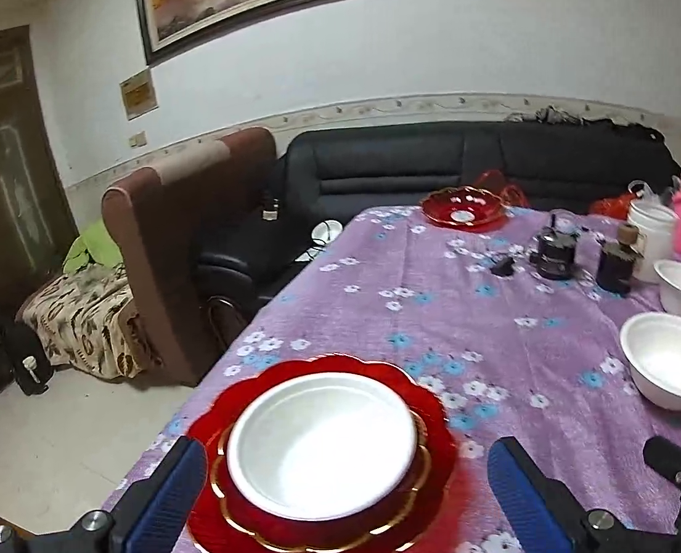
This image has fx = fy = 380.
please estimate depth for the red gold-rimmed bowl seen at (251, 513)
20.9 centimeters.
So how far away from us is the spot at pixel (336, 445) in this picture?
27.6 centimeters.
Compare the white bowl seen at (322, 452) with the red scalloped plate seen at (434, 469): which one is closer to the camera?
The red scalloped plate.
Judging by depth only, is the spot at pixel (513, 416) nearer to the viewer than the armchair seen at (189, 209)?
Yes.
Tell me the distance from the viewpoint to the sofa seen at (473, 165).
140.8 centimeters.
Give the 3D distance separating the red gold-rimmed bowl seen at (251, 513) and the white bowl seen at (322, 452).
8.1 centimeters.
